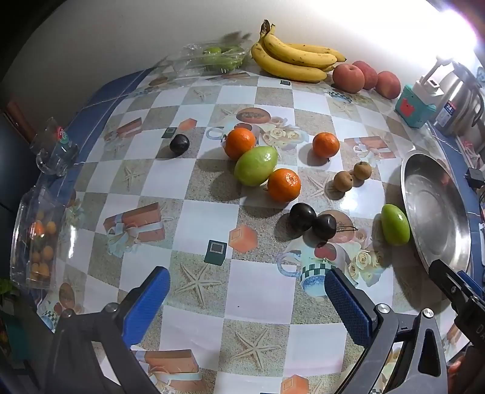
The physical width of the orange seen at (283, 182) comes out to 3.5 cm.
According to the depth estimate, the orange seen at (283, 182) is 18.3 cm from the camera.
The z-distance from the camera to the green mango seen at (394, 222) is 16.4 cm.
